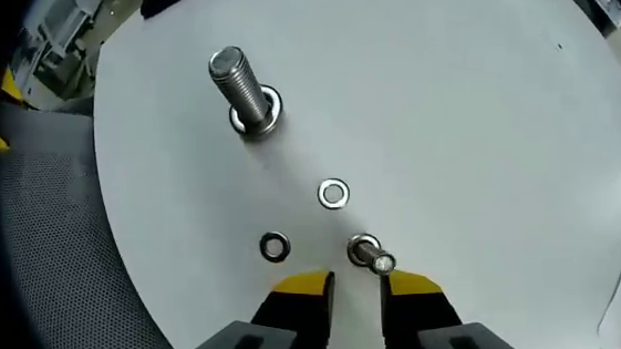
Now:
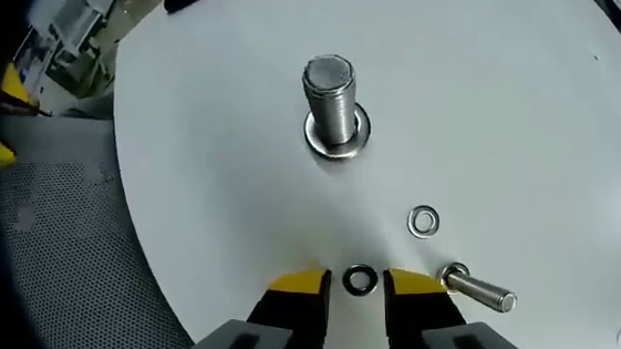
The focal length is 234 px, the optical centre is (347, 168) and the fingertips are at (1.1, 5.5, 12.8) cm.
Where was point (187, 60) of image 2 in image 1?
[157, 60]
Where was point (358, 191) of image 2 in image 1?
[275, 165]
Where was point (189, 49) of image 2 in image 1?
[159, 50]
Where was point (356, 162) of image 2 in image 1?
[275, 139]
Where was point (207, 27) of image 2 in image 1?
[176, 30]
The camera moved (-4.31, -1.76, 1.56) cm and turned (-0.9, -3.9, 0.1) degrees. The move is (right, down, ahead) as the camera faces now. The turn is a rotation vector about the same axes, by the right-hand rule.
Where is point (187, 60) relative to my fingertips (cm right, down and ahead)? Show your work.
Match in image 1: (157, 60)
Lens distortion: too large to triangulate
Depth by eye: about 16.5 cm
Right of the camera: about -15.1 cm
Down from the camera: about -10.2 cm
Offset = (right, down, depth) - fingertips = (-15.1, -10.2, 16.5) - (1.1, 5.5, 12.8) = (-16.2, -15.7, 3.7) cm
Between the fingers? no
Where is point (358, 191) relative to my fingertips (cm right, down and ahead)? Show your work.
Match in image 1: (275, 165)
Lens distortion: small
Corrected for the turn = (275, 165) rotated by (0.9, 3.9, -0.1) degrees = (292, 162)
Shift in x = 292 - 358 = -66 px
Pixels from centre = 292 - 347 = -55 px
Depth = (focal length * move right - pixels from centre * move ahead) / shift = (234 * (-4.31) - (-55) * 1.56) / (-66) = (-1008.54 - (-85.8)) / (-66) = -922.74 / (-66) = 14.0 cm
Right of the camera = (x - centre x) * depth / focal length = (358 - 347) * 14.0 / 234 = 0.7 cm
Down from the camera = (y - centre y) * depth / focal length = (191 - 168) * 14.0 / 234 = 1.4 cm
Offset = (right, down, depth) - fingertips = (0.7, 1.4, 14.0) - (1.1, 5.5, 12.8) = (-0.4, -4.1, 1.2) cm
Between the fingers? no
